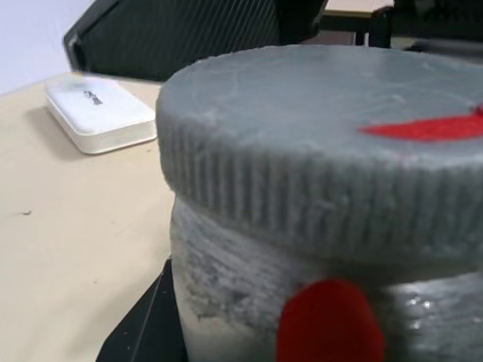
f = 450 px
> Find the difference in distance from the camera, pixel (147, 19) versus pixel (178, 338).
approx. 2.8 cm
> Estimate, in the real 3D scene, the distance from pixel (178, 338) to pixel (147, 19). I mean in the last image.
approx. 6.2 cm
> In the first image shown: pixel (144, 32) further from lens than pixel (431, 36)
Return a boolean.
false
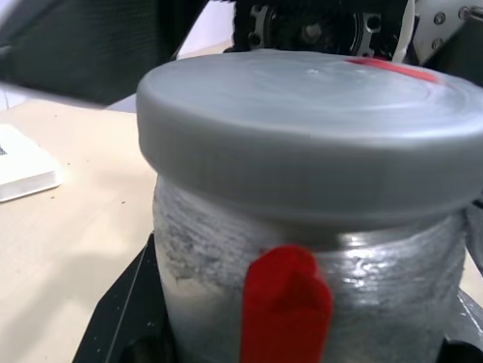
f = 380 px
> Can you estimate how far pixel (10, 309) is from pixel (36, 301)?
approx. 1.5 cm
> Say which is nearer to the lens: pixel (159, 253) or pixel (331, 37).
pixel (159, 253)
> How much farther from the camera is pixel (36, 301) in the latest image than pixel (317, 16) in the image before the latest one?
12.5 cm
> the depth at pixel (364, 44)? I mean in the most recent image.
approx. 12.4 cm
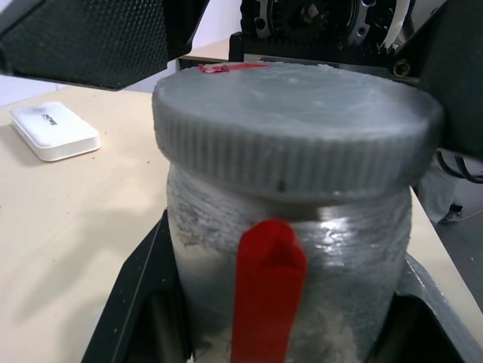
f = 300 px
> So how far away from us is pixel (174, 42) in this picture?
approx. 10.2 cm
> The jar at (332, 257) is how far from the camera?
approx. 5.5 cm
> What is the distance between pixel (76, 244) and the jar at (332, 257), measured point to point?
approx. 26.3 cm
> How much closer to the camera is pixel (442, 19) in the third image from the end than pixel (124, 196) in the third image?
20.9 cm
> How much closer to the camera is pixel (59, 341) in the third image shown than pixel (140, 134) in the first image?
22.3 cm
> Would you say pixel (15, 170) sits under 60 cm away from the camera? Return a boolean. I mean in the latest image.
true
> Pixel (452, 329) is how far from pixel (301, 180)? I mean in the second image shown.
approx. 3.7 cm
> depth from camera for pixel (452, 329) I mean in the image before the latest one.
approx. 6.1 cm
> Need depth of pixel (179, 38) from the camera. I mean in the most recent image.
approx. 10.5 cm
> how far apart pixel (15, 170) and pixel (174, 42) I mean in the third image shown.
approx. 36.0 cm
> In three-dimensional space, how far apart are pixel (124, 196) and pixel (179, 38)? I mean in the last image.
approx. 25.2 cm
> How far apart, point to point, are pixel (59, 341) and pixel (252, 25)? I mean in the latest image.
approx. 21.9 cm
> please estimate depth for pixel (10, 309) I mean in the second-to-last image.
approx. 24.6 cm
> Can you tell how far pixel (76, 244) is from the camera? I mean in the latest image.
approx. 25.9 cm
